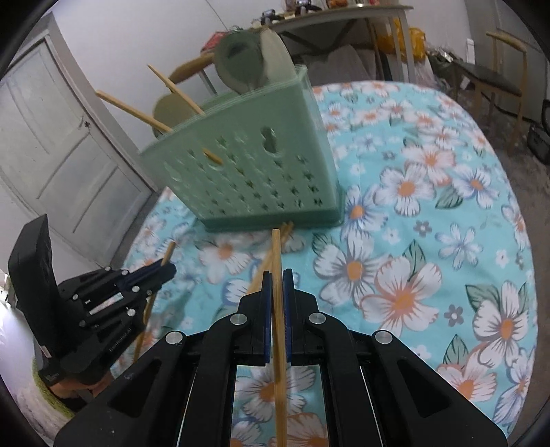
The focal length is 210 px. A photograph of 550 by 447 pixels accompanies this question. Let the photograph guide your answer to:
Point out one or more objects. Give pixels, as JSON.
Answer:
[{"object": "white door", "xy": [65, 155]}]

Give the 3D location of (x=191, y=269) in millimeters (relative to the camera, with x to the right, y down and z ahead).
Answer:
(-108, 51, 235)

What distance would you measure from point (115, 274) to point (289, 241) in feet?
0.589

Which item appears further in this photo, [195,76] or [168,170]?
[195,76]

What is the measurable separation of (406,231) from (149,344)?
1.008ft

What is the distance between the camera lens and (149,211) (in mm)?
1416

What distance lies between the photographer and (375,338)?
0.065m

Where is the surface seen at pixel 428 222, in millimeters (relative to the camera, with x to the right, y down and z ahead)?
(132, -3, 156)

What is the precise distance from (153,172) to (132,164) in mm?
1588

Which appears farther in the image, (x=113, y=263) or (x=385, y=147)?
(x=113, y=263)

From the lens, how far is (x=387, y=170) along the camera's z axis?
0.205m

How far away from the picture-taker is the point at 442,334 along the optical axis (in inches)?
4.17

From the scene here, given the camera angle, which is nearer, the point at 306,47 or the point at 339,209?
the point at 339,209

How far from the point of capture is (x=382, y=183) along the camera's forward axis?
19.9cm

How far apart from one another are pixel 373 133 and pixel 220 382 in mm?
300

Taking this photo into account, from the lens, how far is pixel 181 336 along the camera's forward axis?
6.4 centimetres

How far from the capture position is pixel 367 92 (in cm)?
30.8

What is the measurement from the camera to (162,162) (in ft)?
0.594
